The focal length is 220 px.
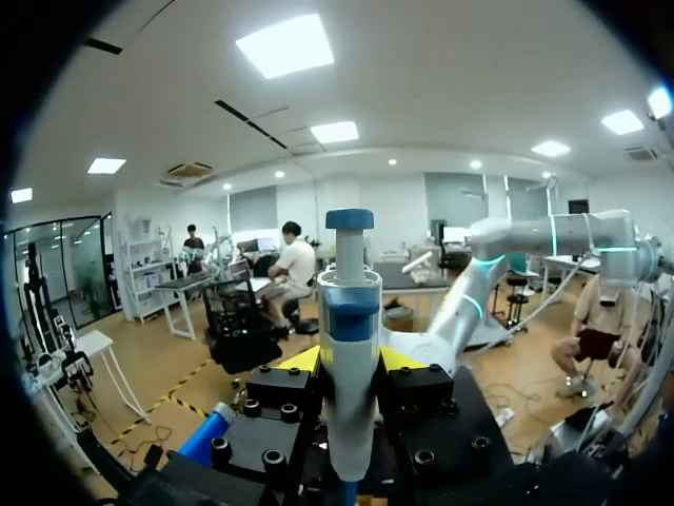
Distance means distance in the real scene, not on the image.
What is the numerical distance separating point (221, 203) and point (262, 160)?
3.028 meters

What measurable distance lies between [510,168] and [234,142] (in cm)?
537.4

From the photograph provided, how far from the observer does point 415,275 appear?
1920mm

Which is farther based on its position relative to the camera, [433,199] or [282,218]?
[282,218]

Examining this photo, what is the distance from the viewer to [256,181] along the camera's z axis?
4.789 metres

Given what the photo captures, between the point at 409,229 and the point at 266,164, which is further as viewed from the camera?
the point at 409,229

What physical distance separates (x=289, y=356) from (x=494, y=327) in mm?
2308

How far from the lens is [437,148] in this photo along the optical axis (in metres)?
3.241

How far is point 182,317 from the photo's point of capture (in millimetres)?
2939

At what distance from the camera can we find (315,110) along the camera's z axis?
6.820 feet

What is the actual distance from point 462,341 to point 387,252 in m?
3.656

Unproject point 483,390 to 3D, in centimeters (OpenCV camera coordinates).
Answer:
(107.7, 100.6, 131.6)

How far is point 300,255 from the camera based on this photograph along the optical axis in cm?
252.5

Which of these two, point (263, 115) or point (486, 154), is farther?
point (486, 154)

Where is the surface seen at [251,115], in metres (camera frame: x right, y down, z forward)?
(-1.071, -1.642, 1.916)

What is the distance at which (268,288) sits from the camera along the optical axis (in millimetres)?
2168

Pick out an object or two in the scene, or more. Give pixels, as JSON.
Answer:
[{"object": "pipette", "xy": [350, 317]}]

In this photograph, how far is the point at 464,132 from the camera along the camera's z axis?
2578mm
